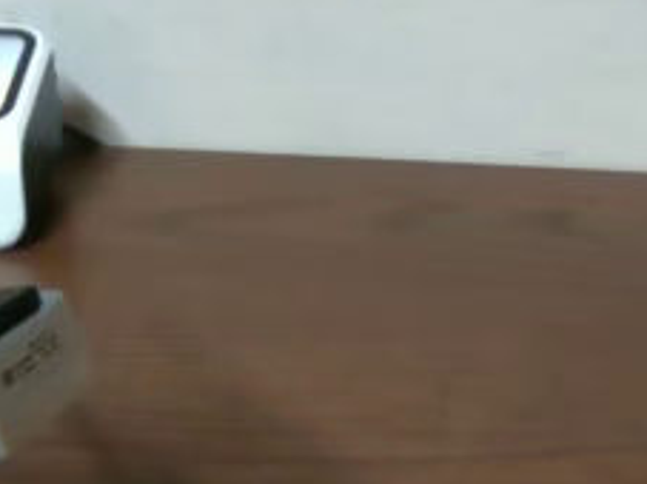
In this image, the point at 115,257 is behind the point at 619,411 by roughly 4.6 in.
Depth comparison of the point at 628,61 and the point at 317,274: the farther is the point at 628,61.
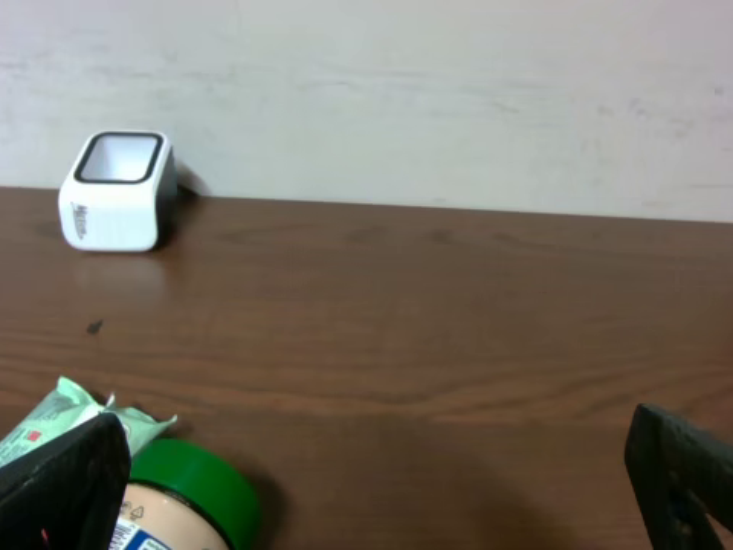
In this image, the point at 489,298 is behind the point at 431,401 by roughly 4.3 in.
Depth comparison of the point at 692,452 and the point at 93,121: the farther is the point at 93,121.
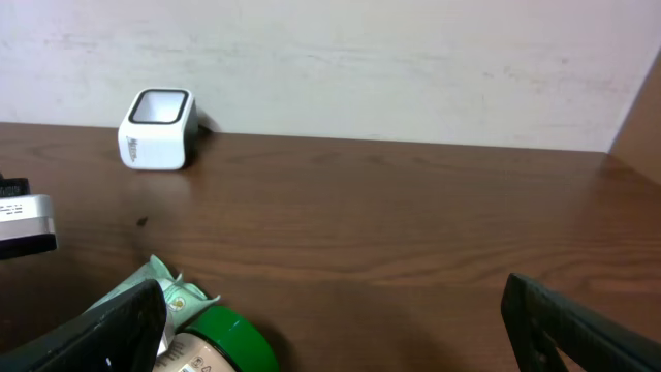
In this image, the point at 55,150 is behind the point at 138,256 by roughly 7.1 in.
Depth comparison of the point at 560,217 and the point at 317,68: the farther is the point at 317,68.
